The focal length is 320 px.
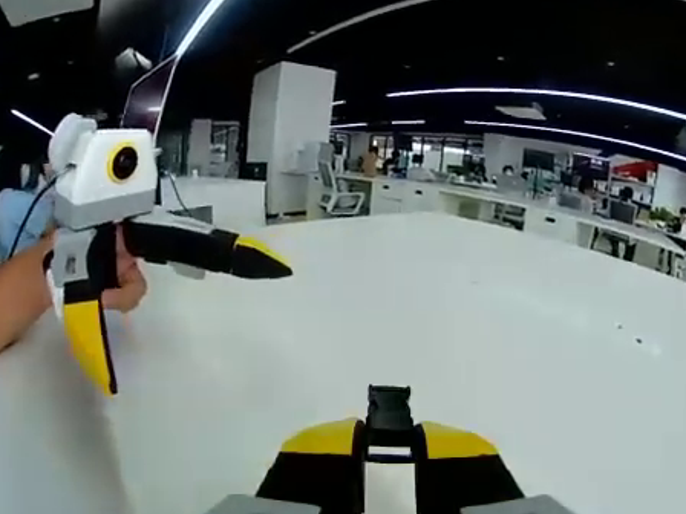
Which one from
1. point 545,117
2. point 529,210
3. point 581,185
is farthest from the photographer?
point 545,117

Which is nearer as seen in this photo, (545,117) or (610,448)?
(610,448)

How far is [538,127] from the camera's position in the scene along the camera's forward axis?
4.492 metres

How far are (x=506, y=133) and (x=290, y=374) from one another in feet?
19.147

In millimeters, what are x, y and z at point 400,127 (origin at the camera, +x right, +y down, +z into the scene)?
(942, -2295, 5261)

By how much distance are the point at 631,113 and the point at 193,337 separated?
19.402ft

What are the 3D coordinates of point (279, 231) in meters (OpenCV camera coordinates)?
(-0.141, -0.057, 0.700)

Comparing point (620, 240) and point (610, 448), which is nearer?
point (610, 448)

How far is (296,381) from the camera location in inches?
8.48

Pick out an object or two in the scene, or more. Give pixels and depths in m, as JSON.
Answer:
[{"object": "white pillar", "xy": [284, 126], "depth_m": 4.461}, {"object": "broad white worktop", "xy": [547, 315], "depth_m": 0.330}]

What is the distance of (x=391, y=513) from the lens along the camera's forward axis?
0.113 meters

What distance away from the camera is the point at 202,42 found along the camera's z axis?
339.6 cm

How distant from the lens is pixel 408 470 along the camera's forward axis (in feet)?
0.455

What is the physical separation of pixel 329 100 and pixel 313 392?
5261mm

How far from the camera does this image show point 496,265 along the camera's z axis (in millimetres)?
536

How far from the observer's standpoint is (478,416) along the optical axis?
0.176m

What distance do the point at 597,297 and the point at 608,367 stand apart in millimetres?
252

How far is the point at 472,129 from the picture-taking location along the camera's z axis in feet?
15.871
